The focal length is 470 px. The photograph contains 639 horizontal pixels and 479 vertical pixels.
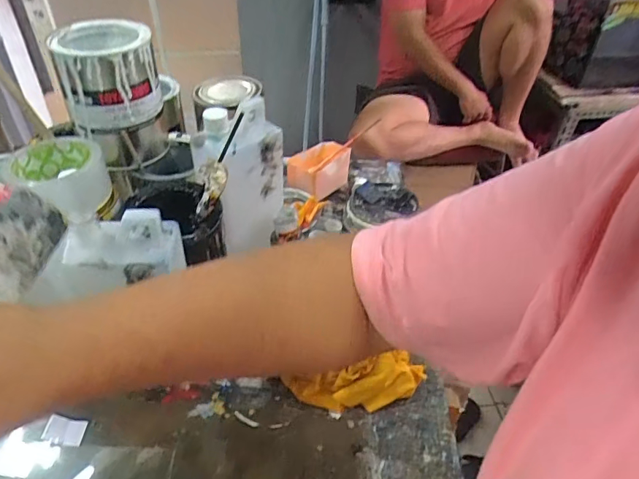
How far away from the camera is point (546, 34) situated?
1.703 m

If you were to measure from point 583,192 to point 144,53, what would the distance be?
44.7cm

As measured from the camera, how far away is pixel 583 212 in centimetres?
23.3

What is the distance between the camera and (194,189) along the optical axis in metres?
0.530

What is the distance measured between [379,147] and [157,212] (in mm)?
1281

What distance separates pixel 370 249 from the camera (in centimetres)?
31.8

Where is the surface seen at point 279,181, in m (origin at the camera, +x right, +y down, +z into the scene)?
(-0.050, -0.072, 0.583)

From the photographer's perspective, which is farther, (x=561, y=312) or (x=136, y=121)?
(x=136, y=121)

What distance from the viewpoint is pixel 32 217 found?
285 mm

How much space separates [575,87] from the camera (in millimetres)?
1880

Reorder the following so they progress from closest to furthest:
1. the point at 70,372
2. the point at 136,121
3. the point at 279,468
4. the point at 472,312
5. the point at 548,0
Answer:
the point at 70,372 < the point at 472,312 < the point at 279,468 < the point at 136,121 < the point at 548,0

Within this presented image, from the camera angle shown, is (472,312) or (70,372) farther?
(472,312)

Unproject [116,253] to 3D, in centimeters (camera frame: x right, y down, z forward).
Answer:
(-17.4, 1.2, 39.7)

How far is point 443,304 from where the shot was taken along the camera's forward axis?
29.1 cm

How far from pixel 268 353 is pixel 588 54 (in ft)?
6.673

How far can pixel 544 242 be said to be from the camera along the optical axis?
0.823ft

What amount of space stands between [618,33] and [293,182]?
5.637 feet

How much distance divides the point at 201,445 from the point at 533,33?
5.602 ft

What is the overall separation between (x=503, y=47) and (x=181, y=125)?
128.4 cm

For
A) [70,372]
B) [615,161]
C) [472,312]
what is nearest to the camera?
[70,372]

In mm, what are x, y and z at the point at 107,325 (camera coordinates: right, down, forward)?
(-99, 40, 217)

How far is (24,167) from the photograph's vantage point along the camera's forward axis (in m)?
0.486

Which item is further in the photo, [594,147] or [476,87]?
[476,87]
